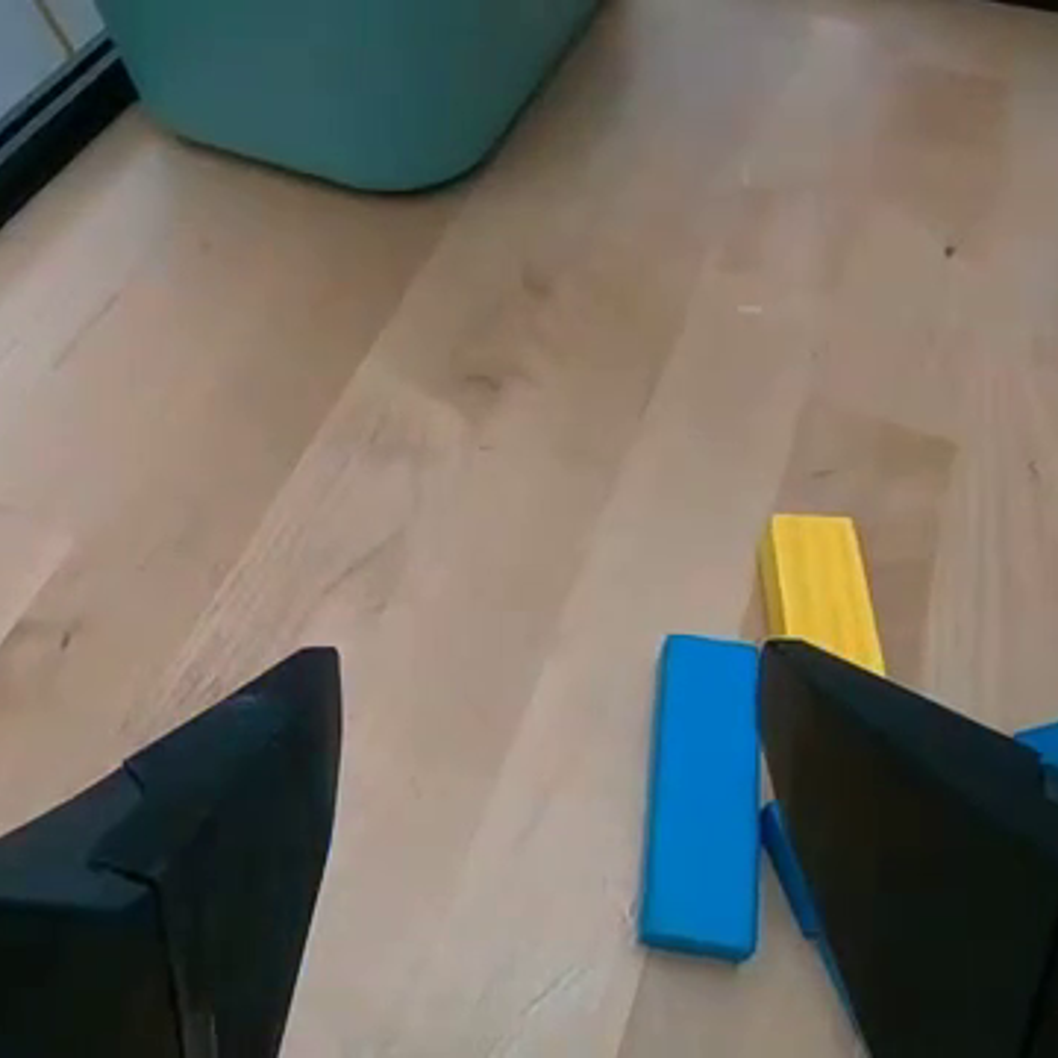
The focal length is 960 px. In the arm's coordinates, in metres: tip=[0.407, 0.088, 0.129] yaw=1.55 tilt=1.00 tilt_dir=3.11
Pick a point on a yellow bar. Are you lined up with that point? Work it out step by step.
Yellow bar: pixel (818, 603)
Where the gripper would land, going straight down: (497, 975)
Offset right in the image ~ 0.086 m
Offset up in the image ~ 0.088 m
Image right, in the arm's axes = (cos(yaw), sin(yaw)) = (cos(1.55), sin(1.55)) = (0.021, 1.000)
Image up, in the arm's axes = (-sin(yaw), cos(yaw)) = (-1.000, 0.021)
Move = offset right * image right + offset up * image up = 0.086 * (0.021, 1.000) + 0.088 * (-1.000, 0.021) = (-0.086, 0.088) m
Goal = tip + move = (0.407, 0.088) + (-0.086, 0.088) = (0.321, 0.176) m
Distance to move = sqrt((-0.086)**2 + 0.088**2) = 0.123 m
Lined up (within 0.02 m)? 0.123 >= 0.02, so no
